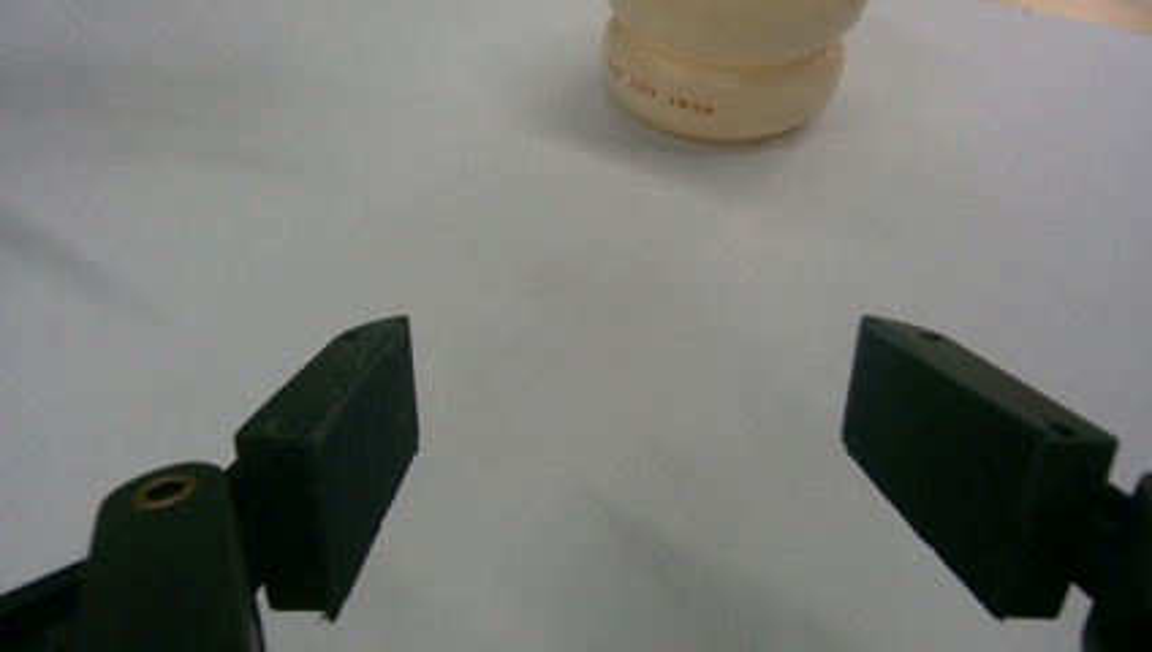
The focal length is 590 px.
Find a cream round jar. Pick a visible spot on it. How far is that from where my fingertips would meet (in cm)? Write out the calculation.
Where the fingertips would meet: pixel (621, 360), depth ~ 11.2 cm
Cream round jar: pixel (732, 69), depth ~ 21.9 cm
Ahead = object depth - fingertip depth = 21.9 - 11.2 = 10.7 cm
Right of the fingertips ~ 5.0 cm
Down from the fingertips ~ -10.2 cm
Total distance = sqrt(ahead**2 + right**2 + down**2) = sqrt(10.7**2 + 5.0**2 + (-10.2)**2) = 15.6 cm
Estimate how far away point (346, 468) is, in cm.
7.3
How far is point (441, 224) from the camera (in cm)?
22.0
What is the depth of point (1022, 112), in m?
0.26
